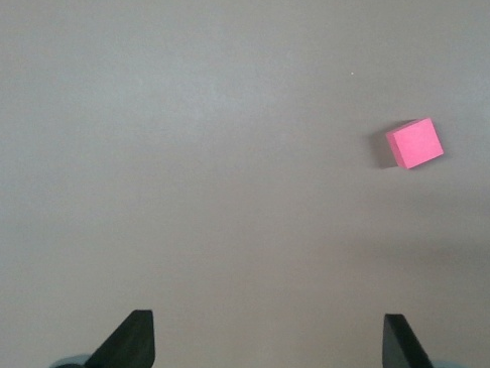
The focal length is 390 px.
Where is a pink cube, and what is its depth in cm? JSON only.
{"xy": [414, 143], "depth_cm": 58.6}
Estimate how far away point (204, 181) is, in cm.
67.1
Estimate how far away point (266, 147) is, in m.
0.66
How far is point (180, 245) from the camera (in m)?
0.69
